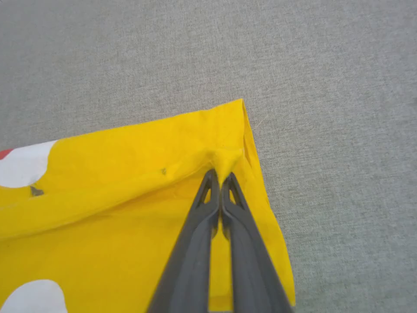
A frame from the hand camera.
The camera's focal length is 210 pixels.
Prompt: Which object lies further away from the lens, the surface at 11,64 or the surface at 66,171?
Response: The surface at 11,64.

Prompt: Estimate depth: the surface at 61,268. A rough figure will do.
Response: 15 cm.

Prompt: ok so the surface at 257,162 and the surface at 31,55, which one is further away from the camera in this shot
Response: The surface at 31,55.

